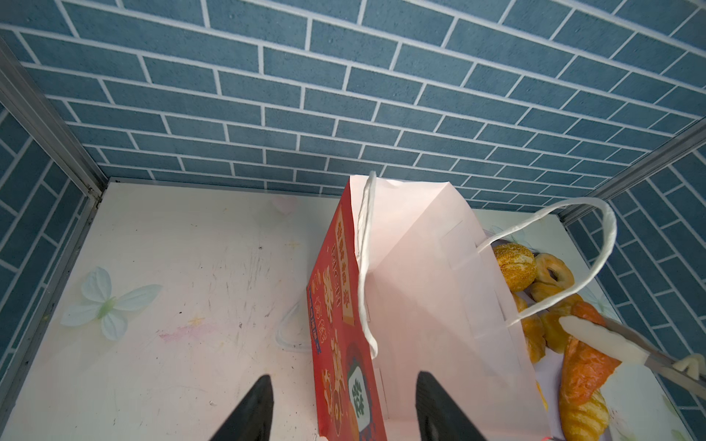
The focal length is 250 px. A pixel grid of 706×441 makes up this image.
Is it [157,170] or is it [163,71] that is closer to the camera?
[163,71]

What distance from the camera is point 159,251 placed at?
424 mm

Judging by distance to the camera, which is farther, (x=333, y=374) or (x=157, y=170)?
(x=157, y=170)

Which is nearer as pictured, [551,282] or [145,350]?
[145,350]

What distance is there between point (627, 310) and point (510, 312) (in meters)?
0.77

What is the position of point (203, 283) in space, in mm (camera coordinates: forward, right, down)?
(418, -237, 67)

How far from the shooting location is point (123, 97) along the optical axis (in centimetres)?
36.3

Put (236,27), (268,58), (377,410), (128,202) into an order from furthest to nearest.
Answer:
1. (128,202)
2. (268,58)
3. (236,27)
4. (377,410)

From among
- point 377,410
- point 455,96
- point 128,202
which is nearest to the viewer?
point 377,410

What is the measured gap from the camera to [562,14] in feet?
1.10

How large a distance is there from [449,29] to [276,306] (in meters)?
0.46

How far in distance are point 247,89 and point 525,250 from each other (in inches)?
24.75

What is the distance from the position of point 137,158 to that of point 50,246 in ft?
0.61

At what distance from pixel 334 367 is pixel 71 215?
540 mm

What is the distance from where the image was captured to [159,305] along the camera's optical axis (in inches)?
15.25

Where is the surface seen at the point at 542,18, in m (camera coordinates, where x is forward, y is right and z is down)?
(0.337, 0.270, -0.281)

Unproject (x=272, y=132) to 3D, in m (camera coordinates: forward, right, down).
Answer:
(0.434, -0.125, -0.176)

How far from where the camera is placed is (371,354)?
16.0 centimetres

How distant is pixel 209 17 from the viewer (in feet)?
0.98

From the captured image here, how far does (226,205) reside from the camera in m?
0.50

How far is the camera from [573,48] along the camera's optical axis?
374 mm

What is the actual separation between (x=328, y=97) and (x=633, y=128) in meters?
0.65

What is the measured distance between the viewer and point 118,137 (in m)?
0.42
